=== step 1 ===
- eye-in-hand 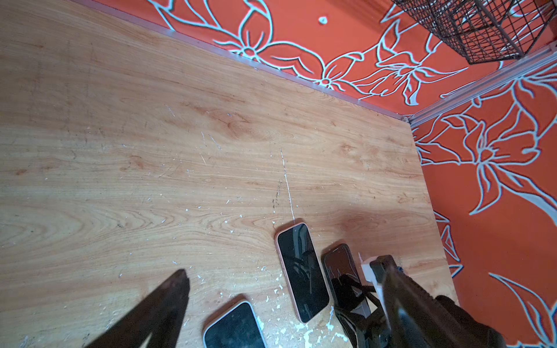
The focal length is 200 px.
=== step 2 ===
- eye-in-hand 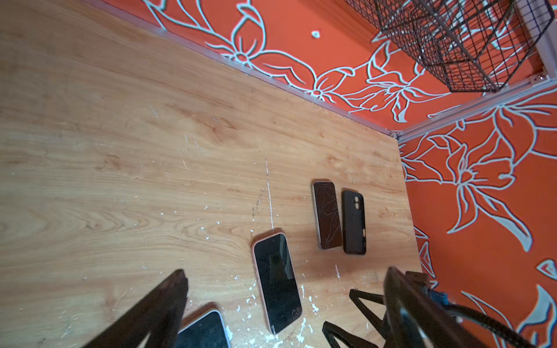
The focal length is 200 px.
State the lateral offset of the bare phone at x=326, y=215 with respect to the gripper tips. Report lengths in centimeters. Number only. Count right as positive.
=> +10.9
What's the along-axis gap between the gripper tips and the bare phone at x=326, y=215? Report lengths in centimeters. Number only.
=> 30.7
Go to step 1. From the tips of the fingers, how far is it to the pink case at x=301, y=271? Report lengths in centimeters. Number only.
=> 29.4
